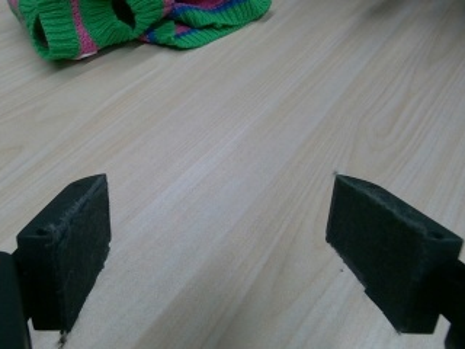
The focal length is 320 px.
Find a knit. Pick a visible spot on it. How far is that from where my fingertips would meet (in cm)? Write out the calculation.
Where the fingertips would meet: at (218, 195), depth ≈ 11.4 cm
Knit: at (74, 26), depth ≈ 22.6 cm
Ahead = object depth − fingertip depth = 22.6 − 11.4 = 11.2 cm
Right of the fingertips ≈ -9.4 cm
Down from the fingertips ≈ -11.4 cm
Total distance = √(ahead² + right² + down²) = √(11.2² + (-9.4)² + (-11.4)²) = 18.5 cm
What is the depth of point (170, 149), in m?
0.192
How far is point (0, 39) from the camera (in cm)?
26.4
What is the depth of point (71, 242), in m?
0.072
